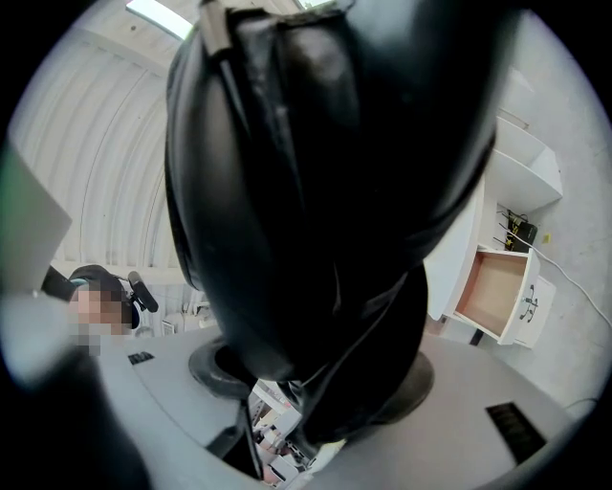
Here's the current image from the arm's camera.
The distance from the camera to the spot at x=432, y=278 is 60 centimetres.
